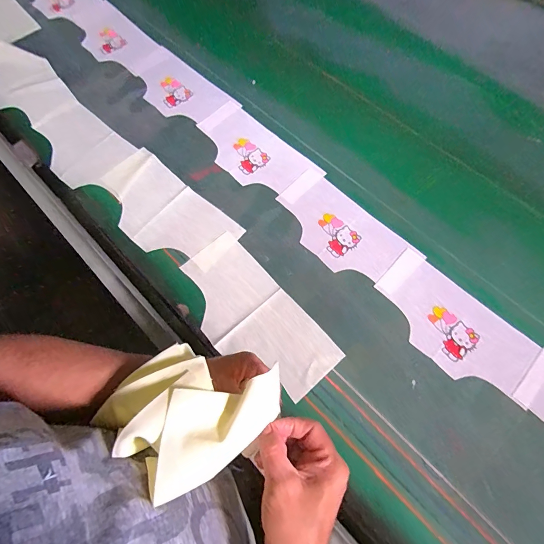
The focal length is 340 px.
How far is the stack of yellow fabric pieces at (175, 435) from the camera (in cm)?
34.2
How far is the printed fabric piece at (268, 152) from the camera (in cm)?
70.2
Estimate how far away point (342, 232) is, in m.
0.629
